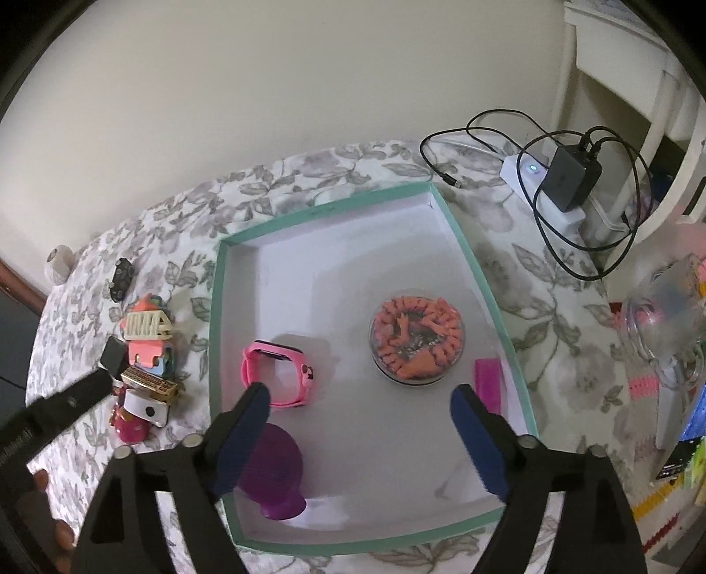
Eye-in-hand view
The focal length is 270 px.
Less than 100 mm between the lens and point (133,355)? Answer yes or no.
no
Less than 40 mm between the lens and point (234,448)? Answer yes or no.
no
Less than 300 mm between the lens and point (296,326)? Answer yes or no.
yes
